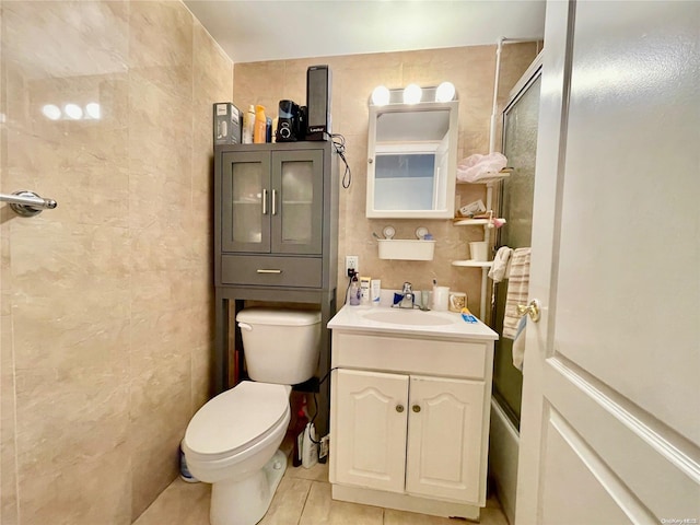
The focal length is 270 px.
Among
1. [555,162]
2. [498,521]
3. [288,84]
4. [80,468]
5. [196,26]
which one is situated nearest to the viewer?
[555,162]

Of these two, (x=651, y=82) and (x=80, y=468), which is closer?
(x=651, y=82)

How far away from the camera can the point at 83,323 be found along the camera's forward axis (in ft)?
3.06

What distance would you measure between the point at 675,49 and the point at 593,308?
1.32 feet

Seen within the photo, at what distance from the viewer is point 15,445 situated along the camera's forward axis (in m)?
0.77

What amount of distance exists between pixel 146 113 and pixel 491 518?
228 cm

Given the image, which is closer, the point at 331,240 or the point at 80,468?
the point at 80,468

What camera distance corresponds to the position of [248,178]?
4.98 ft

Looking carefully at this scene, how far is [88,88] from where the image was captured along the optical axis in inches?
36.3

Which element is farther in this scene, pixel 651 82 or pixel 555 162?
pixel 555 162

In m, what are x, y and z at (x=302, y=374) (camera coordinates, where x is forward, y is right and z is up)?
(1.48, -0.26, -0.60)

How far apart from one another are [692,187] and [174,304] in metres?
1.63

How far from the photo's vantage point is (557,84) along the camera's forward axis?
67 centimetres

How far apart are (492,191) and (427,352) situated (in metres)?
1.00

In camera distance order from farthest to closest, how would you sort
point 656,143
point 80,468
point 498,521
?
1. point 498,521
2. point 80,468
3. point 656,143

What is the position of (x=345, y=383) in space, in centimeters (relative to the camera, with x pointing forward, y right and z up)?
(122, -2, -54)

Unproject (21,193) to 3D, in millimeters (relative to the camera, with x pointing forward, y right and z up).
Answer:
(753, -901, 190)

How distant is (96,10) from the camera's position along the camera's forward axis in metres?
0.94

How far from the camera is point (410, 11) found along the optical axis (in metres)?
1.32

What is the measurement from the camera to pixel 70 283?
2.92 ft

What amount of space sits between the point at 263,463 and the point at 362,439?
0.42m

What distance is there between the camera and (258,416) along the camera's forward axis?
118 centimetres

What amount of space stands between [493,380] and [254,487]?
52.1 inches
